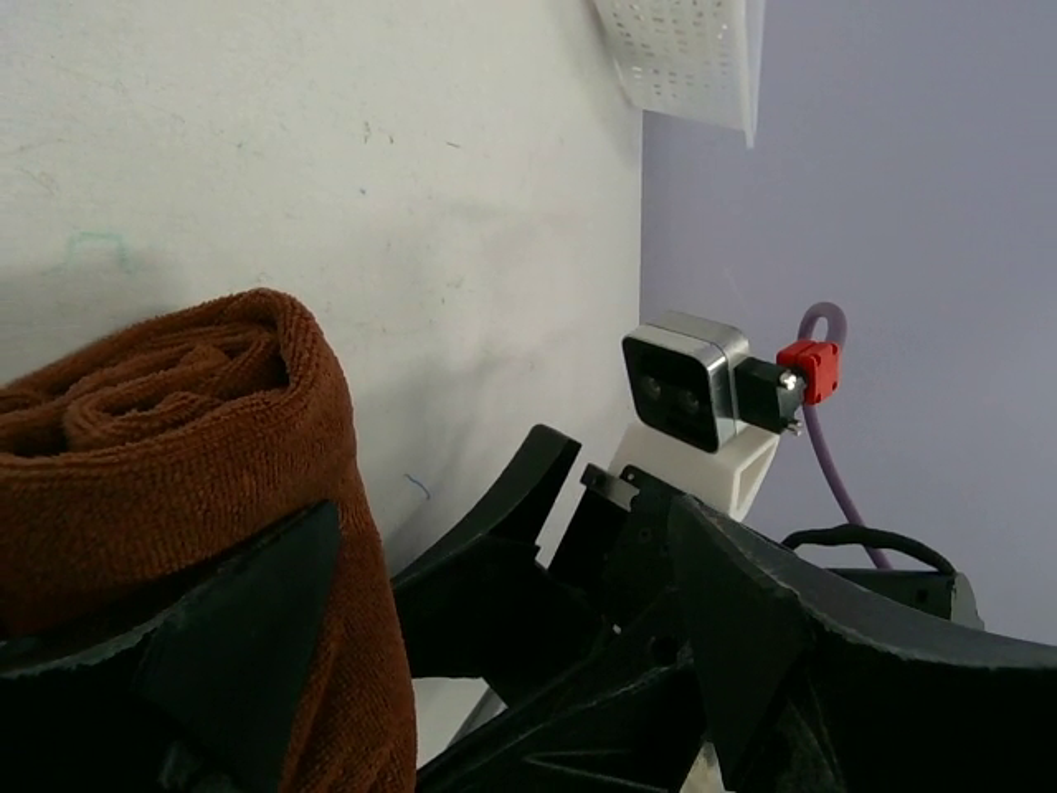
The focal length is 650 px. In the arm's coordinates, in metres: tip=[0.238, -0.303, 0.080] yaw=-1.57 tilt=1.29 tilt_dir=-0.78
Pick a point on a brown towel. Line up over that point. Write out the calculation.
Brown towel: pixel (159, 445)
Spot straight below the gripper: (245, 478)
Offset right in the picture ≈ -0.065 m
Offset up in the picture ≈ 0.022 m
Picture right, in the arm's axes = (cos(yaw), sin(yaw)) = (cos(-1.57), sin(-1.57)) = (0.001, -1.000)
Picture up, in the arm's axes = (-sin(yaw), cos(yaw)) = (1.000, 0.001)
Move = offset right × picture right + offset up × picture up = -0.065 × (0.001, -1.000) + 0.022 × (1.000, 0.001) = (0.022, 0.065) m
Target = tip + move = (0.238, -0.303) + (0.022, 0.065) = (0.260, -0.238) m
Distance to move = √(0.022² + 0.065²) = 0.069 m
Lined up already (within 0.02 m)? 0.069 ≥ 0.02, so no
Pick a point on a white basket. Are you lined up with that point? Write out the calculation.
White basket: pixel (684, 53)
Spot straight below the gripper: (245, 478)
Offset right in the picture ≈ 0.338 m
Offset up in the picture ≈ 0.239 m
Picture right, in the arm's axes = (cos(yaw), sin(yaw)) = (cos(-1.57), sin(-1.57)) = (0.001, -1.000)
Picture up, in the arm's axes = (-sin(yaw), cos(yaw)) = (1.000, 0.001)
Move = offset right × picture right + offset up × picture up = 0.338 × (0.001, -1.000) + 0.239 × (1.000, 0.001) = (0.239, -0.338) m
Target = tip + move = (0.238, -0.303) + (0.239, -0.338) = (0.477, -0.641) m
Distance to move = √(0.239² + (-0.338)²) = 0.414 m
Lined up (within 0.02 m)? 0.414 ≥ 0.02, so no
